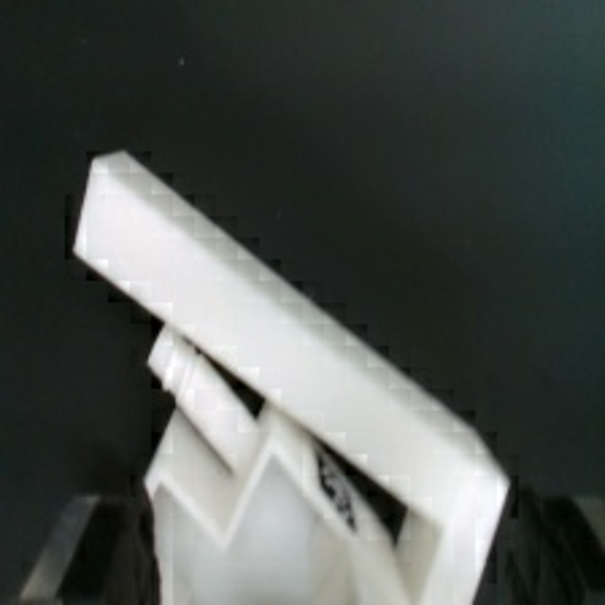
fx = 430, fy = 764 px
distance from camera to point 33,536 (inches)?
Answer:
Roughly 7.7 inches from the viewpoint.
how far between point 33,536 and point 4,128
Report lengths in inches.
Answer:
I get 4.0 inches.
Distance of point 263,244 from the lens (inches)?
Answer:
Depth: 7.2 inches.
Distance of point 112,476 from the lens (inches)?
Answer:
Roughly 7.6 inches.
If I'm looking through this camera, how far away is point 4,128 (inches)?
Answer:
Roughly 6.8 inches from the viewpoint.
distance camera point 392,139
Report lengths in inches.
Answer:
Somewhere near 7.1 inches.
how far apart point 44,166 and point 112,476
Report lengths in inches.
Answer:
My estimate is 3.2 inches.
